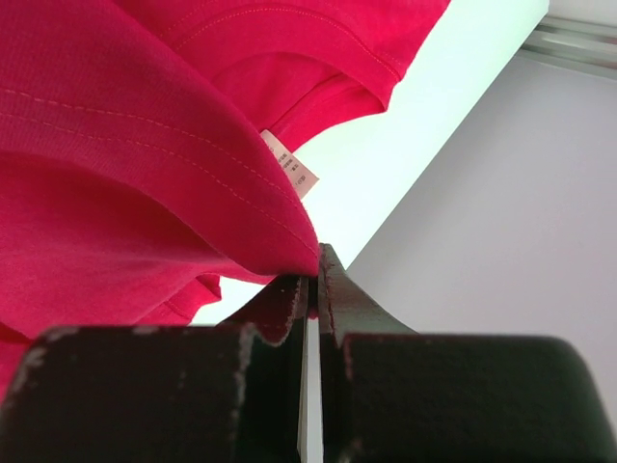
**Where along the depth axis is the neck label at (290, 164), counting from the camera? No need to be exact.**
~19 centimetres

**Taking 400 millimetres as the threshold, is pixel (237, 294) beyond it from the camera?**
no

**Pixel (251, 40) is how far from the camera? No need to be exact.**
~17 centimetres

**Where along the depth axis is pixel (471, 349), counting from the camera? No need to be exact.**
~3 centimetres

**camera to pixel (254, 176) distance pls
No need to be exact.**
~13 centimetres

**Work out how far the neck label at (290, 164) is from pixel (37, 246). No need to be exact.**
~11 centimetres

